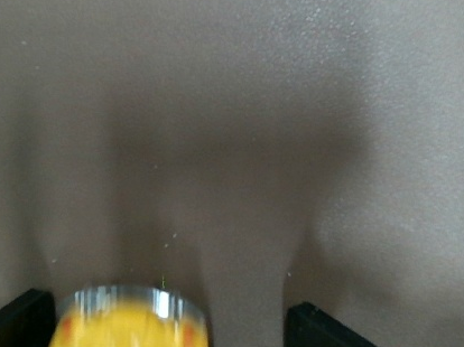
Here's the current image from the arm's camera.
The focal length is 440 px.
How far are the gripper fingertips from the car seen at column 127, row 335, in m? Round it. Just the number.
0.06
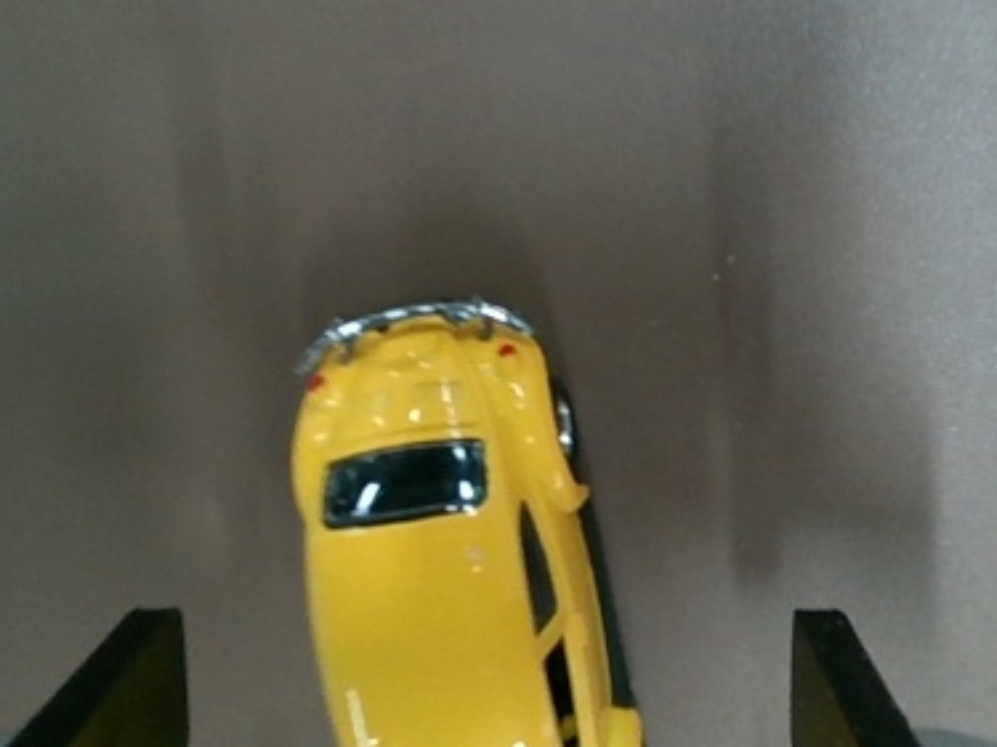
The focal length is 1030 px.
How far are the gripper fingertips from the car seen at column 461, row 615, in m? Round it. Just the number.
0.03
